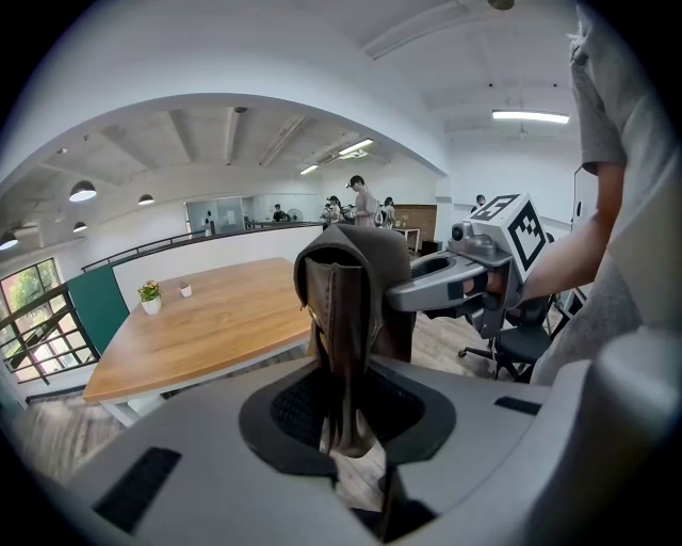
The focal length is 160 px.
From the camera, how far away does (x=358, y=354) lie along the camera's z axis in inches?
3.10

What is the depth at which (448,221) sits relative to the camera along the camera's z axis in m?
3.59

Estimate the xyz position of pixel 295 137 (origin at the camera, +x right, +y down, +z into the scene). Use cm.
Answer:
(-135.2, -405.5, 389.4)

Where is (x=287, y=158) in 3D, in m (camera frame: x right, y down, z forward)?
(-2.133, -4.531, 5.447)

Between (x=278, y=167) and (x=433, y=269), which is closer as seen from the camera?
(x=433, y=269)

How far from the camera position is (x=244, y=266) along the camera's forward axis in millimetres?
1135

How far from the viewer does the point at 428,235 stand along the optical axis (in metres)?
4.08

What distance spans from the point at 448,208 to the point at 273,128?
202.37 inches

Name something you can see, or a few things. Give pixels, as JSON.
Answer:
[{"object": "white ceiling", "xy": [320, 64]}]

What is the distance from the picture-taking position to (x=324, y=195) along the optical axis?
6.22 metres

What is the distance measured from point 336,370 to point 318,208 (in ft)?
22.24

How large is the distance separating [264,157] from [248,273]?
6.11 metres

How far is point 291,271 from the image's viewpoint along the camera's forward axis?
3.351 feet

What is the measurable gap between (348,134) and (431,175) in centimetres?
256.4

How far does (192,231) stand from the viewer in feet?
15.20

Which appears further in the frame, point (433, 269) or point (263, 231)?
point (263, 231)

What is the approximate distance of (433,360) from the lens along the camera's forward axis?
1.20 m

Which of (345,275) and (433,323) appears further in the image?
(433,323)
